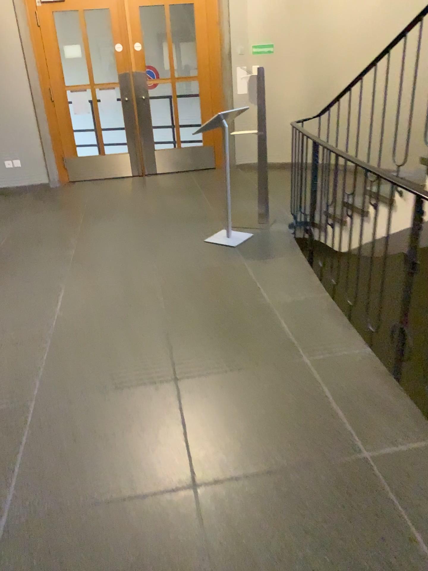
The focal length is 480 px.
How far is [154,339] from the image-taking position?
276cm

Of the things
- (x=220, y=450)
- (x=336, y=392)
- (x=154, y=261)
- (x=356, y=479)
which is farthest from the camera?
(x=154, y=261)

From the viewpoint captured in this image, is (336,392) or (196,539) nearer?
(196,539)

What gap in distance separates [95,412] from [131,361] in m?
0.42

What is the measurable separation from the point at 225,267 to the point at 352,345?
132 centimetres

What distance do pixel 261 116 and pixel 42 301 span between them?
2.34 metres

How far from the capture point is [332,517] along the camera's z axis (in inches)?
64.3

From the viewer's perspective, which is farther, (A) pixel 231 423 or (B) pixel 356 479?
(A) pixel 231 423

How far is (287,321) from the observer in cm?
285

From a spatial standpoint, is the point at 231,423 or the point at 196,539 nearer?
the point at 196,539

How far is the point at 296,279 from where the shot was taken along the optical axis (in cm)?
337

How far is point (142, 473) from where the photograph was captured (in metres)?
1.86

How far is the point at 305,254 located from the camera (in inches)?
146

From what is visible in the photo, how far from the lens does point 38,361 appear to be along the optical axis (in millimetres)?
2631

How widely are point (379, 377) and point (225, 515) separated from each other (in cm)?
106

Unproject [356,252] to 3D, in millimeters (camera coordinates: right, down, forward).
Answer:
(815, -154, 2707)

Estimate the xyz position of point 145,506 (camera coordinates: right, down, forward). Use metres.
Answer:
(-0.25, 0.82, 1.72)

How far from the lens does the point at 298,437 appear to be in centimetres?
199

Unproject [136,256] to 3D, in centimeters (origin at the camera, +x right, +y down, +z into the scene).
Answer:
(-64, -19, 394)

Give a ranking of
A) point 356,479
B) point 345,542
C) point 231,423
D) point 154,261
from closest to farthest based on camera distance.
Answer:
point 345,542 → point 356,479 → point 231,423 → point 154,261

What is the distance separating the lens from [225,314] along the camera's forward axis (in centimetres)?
297

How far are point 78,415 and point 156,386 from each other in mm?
390

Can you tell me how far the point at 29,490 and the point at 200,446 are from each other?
68 cm
